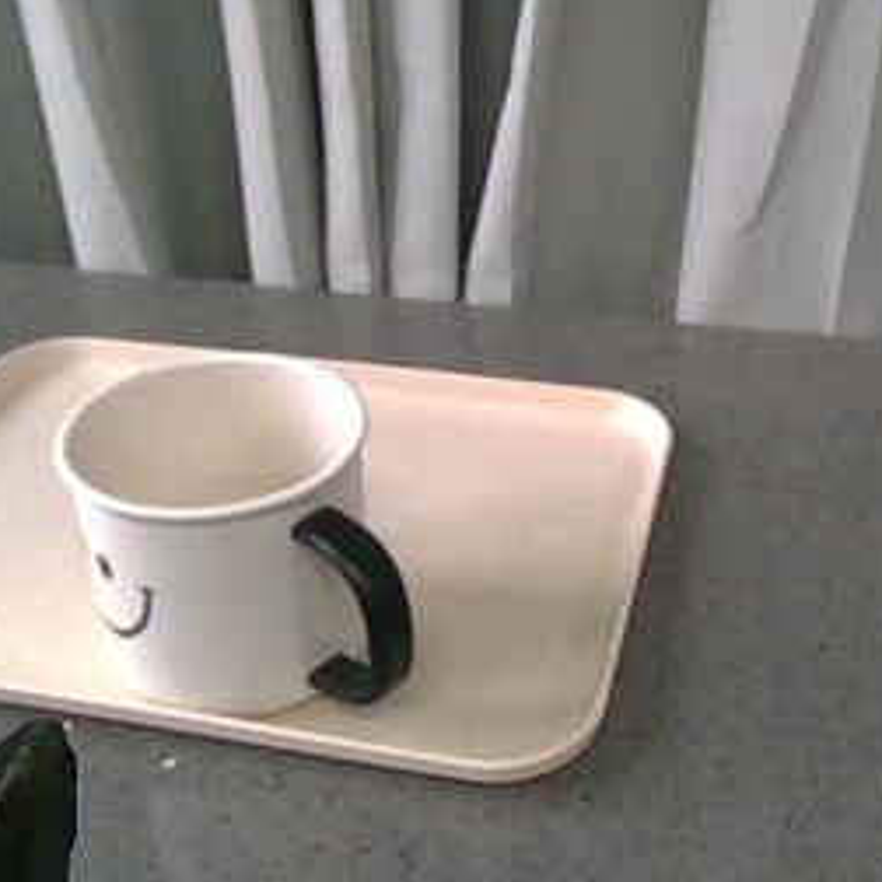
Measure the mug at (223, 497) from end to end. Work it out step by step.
Real span ≈ 11.6 cm
Edge pixels: (193, 363), (273, 711)
Span in the image = √((273 - 193)² + (711 - 363)²) = 357 px
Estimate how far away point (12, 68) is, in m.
0.707
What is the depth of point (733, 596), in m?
0.495
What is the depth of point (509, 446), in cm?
57.9
